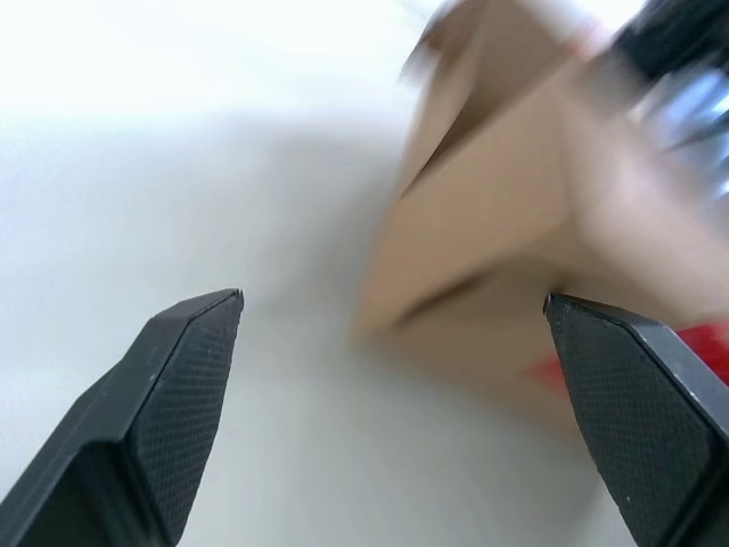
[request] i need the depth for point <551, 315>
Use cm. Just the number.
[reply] 9.5
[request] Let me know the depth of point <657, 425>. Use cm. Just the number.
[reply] 6.4
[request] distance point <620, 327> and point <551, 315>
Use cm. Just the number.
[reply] 2.1
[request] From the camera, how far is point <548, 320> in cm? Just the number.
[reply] 9.5
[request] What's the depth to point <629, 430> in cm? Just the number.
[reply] 7.0
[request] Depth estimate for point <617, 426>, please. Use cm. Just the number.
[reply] 7.3
